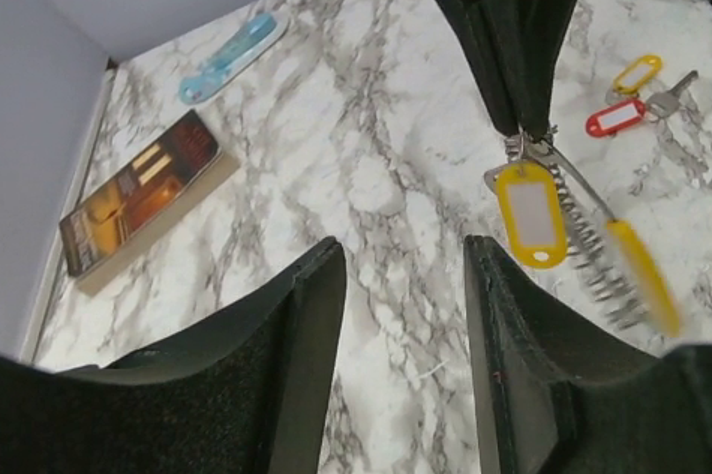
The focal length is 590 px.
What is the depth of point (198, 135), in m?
0.641
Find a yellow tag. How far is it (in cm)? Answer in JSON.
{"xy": [529, 215], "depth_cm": 21.7}
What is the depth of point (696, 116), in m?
0.449
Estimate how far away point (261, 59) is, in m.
0.713
